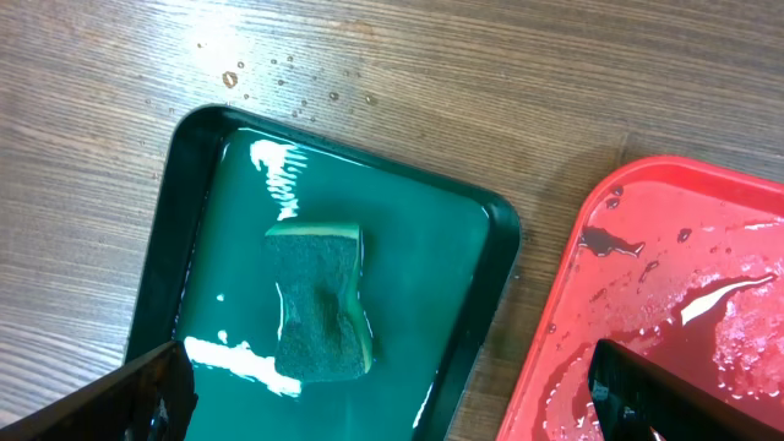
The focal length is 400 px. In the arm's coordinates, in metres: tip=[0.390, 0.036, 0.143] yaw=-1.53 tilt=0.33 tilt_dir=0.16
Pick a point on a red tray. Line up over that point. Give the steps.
Red tray: pixel (668, 287)
Where the gripper would land: (403, 245)
Gap right in the image ≈ 0.163 m
Gap up in the image ≈ -0.025 m
Image right, in the arm's axes = (cos(yaw), sin(yaw)) = (cos(-1.53), sin(-1.53)) = (0.041, -0.999)
Image up, in the arm's axes = (-sin(yaw), cos(yaw)) = (0.999, 0.041)
Move = gap right × image right + gap up × image up = 0.163 × (0.041, -0.999) + (-0.025) × (0.999, 0.041) = (-0.018, -0.164) m
Goal = tip + move = (0.390, 0.036) + (-0.018, -0.164) = (0.372, -0.128) m
Distance to move = √((-0.018)² + (-0.164)²) = 0.165 m
Lined up before moving (within 0.02 m)? 0.165 ≥ 0.02, so no
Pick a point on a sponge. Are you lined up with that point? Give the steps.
Sponge: pixel (325, 338)
Where the gripper would land: (403, 245)
Gap right in the image ≈ -0.043 m
Gap up in the image ≈ -0.049 m
Image right, in the arm's axes = (cos(yaw), sin(yaw)) = (cos(-1.53), sin(-1.53)) = (0.041, -0.999)
Image up, in the arm's axes = (-sin(yaw), cos(yaw)) = (0.999, 0.041)
Move = gap right × image right + gap up × image up = -0.043 × (0.041, -0.999) + (-0.049) × (0.999, 0.041) = (-0.051, 0.041) m
Goal = tip + move = (0.390, 0.036) + (-0.051, 0.041) = (0.339, 0.077) m
Distance to move = √((-0.051)² + 0.041²) = 0.065 m
Lined up (within 0.02 m)? 0.065 ≥ 0.02, so no
